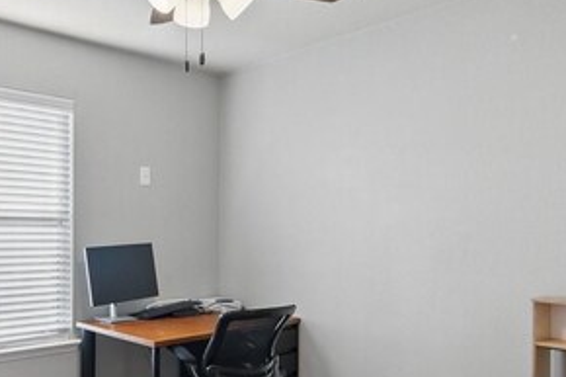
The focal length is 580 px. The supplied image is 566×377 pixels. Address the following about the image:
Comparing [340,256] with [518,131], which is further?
[340,256]

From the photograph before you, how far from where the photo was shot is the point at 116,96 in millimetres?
3730

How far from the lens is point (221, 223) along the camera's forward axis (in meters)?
4.34

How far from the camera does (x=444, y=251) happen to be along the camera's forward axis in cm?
325

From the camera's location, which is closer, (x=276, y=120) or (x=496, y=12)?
(x=496, y=12)

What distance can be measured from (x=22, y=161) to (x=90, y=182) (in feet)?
1.56

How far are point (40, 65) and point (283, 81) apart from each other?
63.2 inches

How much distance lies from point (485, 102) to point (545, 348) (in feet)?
3.94

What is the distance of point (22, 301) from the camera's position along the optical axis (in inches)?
125

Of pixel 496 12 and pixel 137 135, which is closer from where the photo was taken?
pixel 496 12

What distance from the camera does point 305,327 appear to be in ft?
12.5

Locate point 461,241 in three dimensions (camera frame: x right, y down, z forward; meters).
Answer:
(0.88, 0.28, 3.19)

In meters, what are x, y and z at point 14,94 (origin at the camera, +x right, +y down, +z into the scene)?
(-1.55, -0.55, 3.17)

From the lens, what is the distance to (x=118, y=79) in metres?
3.75

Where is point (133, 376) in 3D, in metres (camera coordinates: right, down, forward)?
(-0.99, 1.25, 3.66)

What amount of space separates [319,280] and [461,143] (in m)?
1.17

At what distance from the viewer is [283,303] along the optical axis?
154 inches

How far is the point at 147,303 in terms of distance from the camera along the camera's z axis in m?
3.79

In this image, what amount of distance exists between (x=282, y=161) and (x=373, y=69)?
84 cm

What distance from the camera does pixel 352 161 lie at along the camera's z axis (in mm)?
3659

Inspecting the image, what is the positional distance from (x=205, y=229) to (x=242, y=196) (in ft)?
1.24
